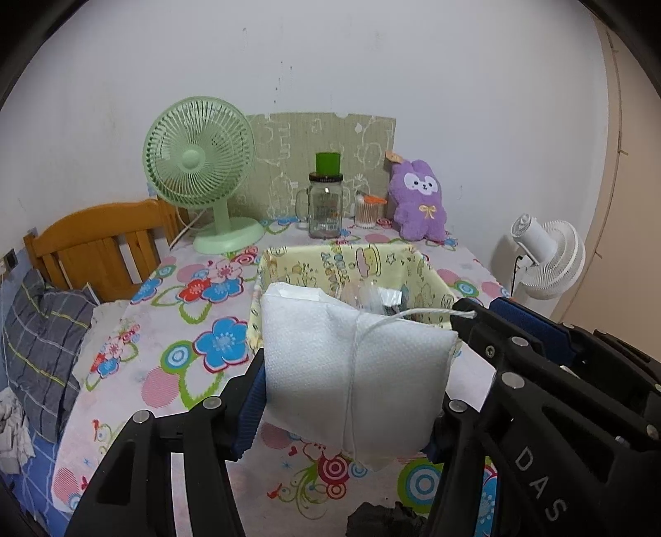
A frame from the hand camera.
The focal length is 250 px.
### For this photo, is pixel (383, 293) or pixel (328, 490) closer to the camera? Reply in plain English.
When pixel (383, 293) and pixel (328, 490) are compared by distance to the camera, the closer is pixel (328, 490).

### depth of pixel (266, 243)
Report lengths in millimetres. Reply in plain English.
Relative to the camera, pixel (266, 243) sits at a depth of 530 mm.

### Tell me the distance from the viewpoint to pixel (317, 206). Report lengths in millimetres. Reply in plain English.
Pixel (317, 206) appears at a camera distance of 510 mm.

### What depth would a depth sensor at the camera report for pixel (464, 142)? Report lengths in millimetres. Reply in plain English.
The camera is separated from pixel (464, 142) by 563 mm.

### Find the distance between pixel (292, 482) and the camera. Report lengths in millimetres. Reply in plain English.
Pixel (292, 482) lies at roughly 171 mm from the camera.

